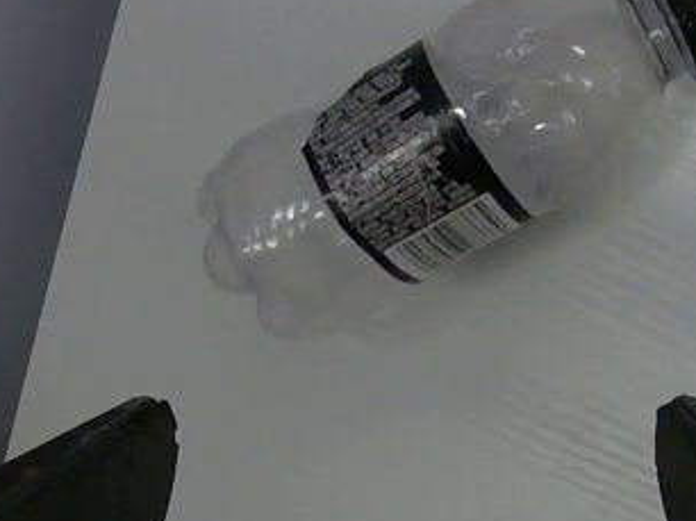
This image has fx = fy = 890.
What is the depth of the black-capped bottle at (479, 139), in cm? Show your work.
Physical span ≈ 5.5 cm
Edges: (424, 39), (525, 222)
Span in the image = √((525 - 424)² + (222 - 39)²) = 209 px
Depth = focal length · physical span / span in the image = 890 · 5.5 / 209 = 23.4 cm
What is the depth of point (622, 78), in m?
0.226
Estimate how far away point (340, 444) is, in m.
0.308
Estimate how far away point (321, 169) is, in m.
0.234
